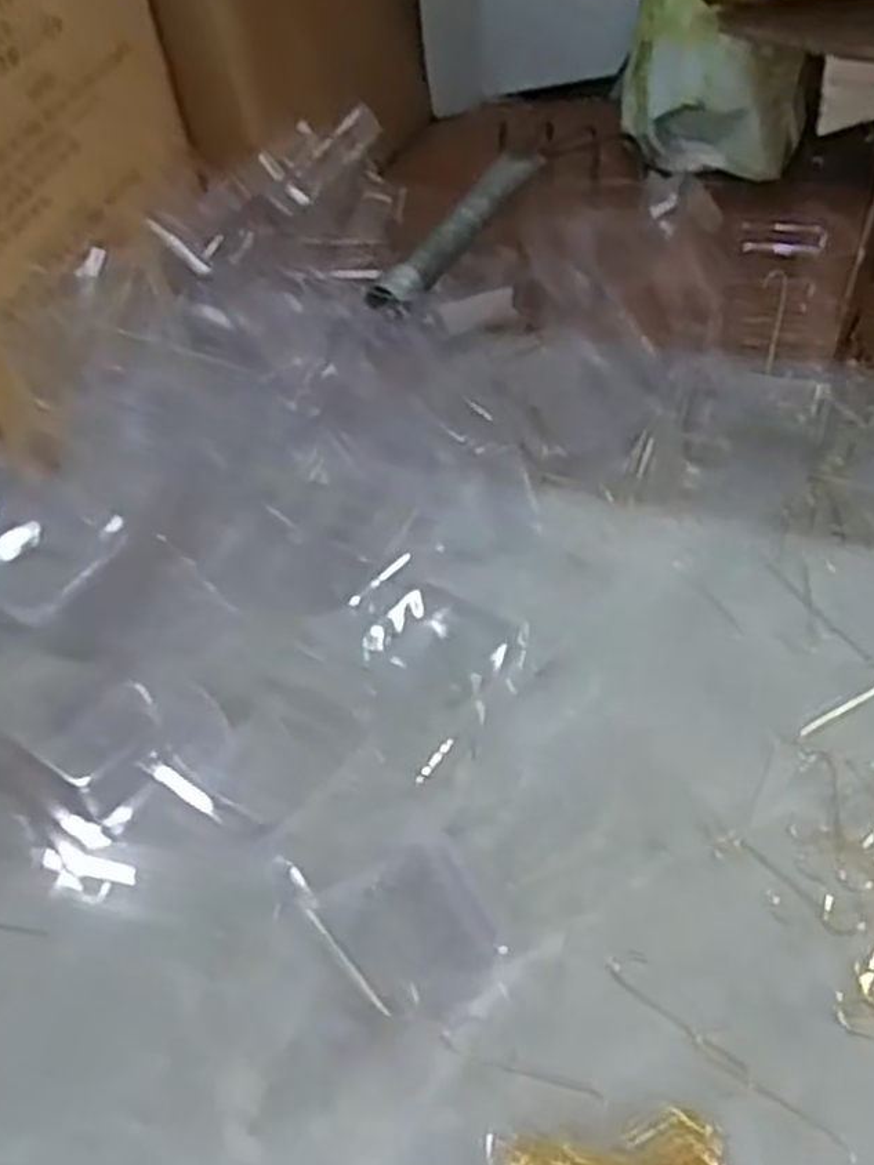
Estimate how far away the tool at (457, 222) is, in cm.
67.6
